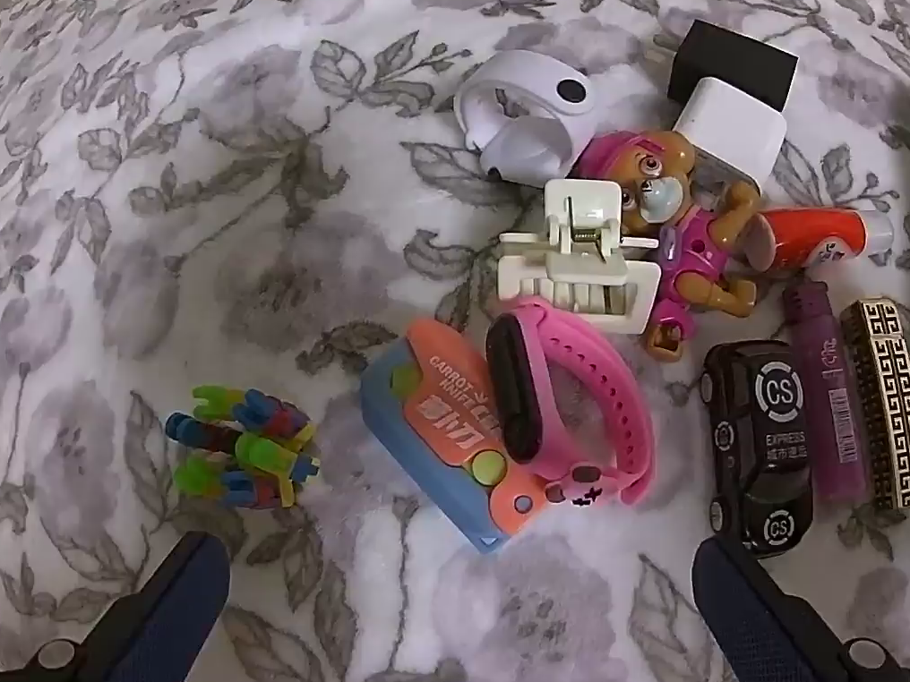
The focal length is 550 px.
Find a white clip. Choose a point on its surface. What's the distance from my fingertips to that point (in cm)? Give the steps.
Where the fingertips would meet: pixel (456, 522), depth ≈ 13.1 cm
White clip: pixel (581, 267), depth ≈ 14.7 cm
Forward = object depth - fingertip depth = 14.7 - 13.1 = 1.6 cm
Right of the fingertips ≈ 3.4 cm
Down from the fingertips ≈ -6.6 cm
Straight-line distance = √(forward² + right² + down²) = √(1.6² + 3.4² + (-6.6)²) = 7.6 cm
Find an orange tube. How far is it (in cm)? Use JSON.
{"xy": [819, 235], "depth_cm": 16.2}
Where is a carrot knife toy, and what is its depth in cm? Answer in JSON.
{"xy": [451, 432], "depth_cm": 16.2}
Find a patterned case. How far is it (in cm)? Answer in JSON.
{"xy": [895, 405], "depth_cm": 15.2}
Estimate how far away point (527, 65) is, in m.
0.160
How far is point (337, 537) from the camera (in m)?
0.178
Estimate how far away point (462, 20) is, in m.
0.233
